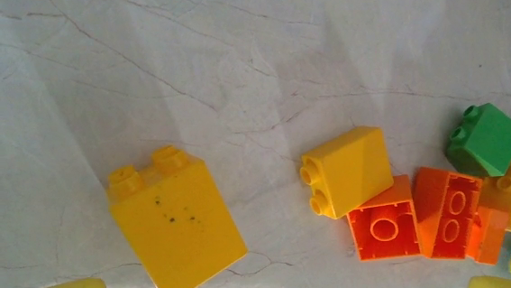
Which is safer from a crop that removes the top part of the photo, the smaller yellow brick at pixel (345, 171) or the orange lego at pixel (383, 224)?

the orange lego

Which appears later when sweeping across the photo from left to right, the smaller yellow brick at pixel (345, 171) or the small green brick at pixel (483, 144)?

the small green brick

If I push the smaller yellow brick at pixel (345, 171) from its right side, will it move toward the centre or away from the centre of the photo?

toward the centre

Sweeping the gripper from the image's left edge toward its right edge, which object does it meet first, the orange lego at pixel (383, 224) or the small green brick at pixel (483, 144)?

the orange lego

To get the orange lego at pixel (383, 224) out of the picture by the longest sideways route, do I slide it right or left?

left

